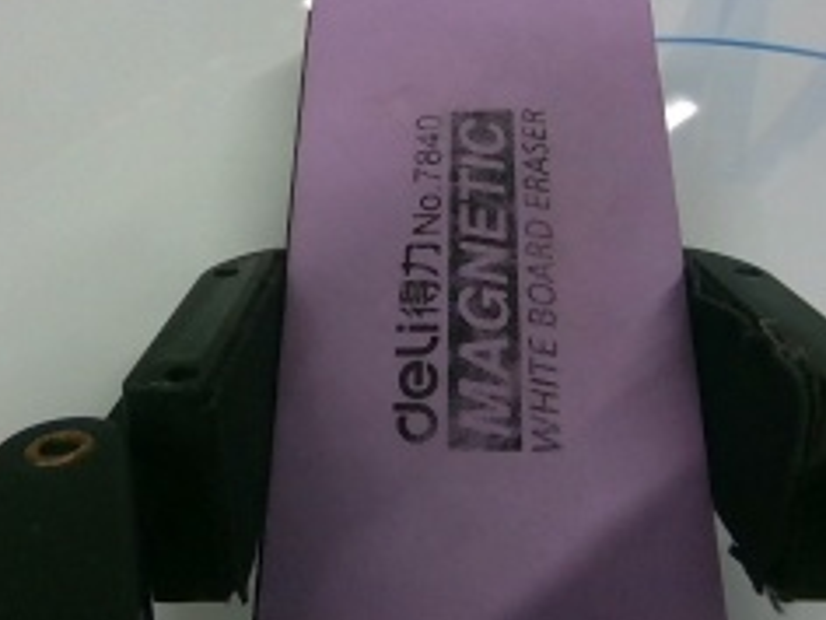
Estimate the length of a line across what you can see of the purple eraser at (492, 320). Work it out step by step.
True size ≈ 4.4 cm
Edge pixels: (285, 320), (684, 320)
Size in pixels = 684 − 285 = 399 px
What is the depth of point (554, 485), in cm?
7.8
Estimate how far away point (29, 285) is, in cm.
13.2
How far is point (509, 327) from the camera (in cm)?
8.3
